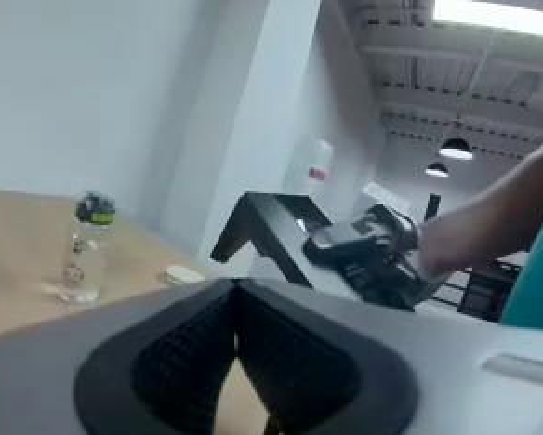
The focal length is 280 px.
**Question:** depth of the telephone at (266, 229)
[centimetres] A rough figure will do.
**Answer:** 28 centimetres

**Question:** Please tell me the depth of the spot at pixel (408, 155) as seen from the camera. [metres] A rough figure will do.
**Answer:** 4.65 metres

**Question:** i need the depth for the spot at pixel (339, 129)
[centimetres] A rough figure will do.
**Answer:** 297 centimetres

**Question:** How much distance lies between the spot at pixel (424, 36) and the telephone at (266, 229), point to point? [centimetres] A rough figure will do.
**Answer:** 320 centimetres

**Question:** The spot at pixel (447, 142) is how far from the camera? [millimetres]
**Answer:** 3632 millimetres

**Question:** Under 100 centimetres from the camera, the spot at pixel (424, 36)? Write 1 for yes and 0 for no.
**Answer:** 0

